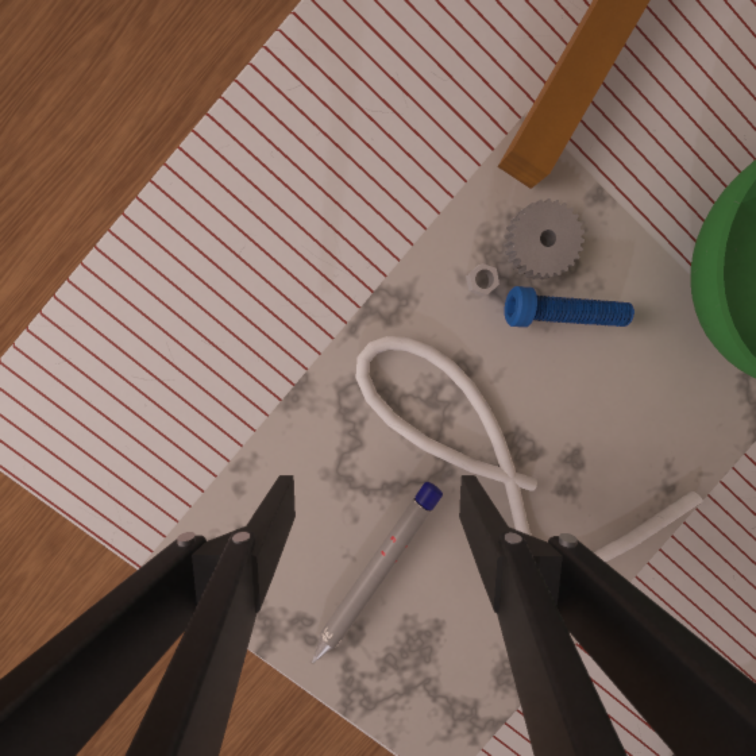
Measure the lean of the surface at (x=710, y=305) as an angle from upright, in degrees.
6°.

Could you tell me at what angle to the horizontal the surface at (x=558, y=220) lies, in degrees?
0°.

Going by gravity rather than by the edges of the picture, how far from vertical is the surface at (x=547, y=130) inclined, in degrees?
90°.

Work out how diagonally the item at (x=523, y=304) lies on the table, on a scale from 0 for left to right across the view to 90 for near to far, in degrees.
4°.

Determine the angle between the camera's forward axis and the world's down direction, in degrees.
7°.

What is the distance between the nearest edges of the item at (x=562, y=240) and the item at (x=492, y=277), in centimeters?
0.9cm.

